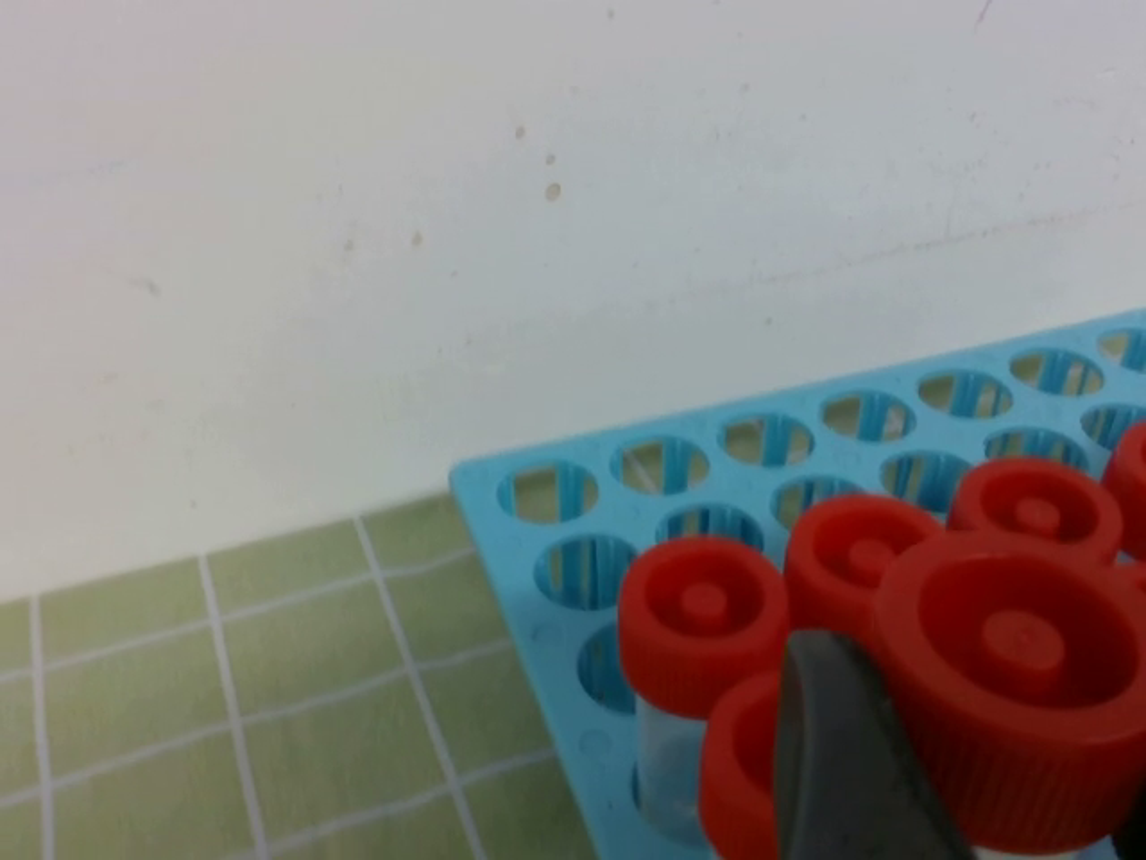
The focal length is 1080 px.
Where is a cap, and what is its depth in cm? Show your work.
Pixel: (702, 608)
Opposite edges: (702, 536), (702, 717)
Size in the image = 717 - 536 = 181 px
Real size: about 3.2 cm
Depth = focal length * real size / size in the image = 1080 * 3.2 / 181 = 19.1 cm
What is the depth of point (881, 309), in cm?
38.8
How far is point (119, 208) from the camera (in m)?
0.283
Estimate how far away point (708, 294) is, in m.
0.358
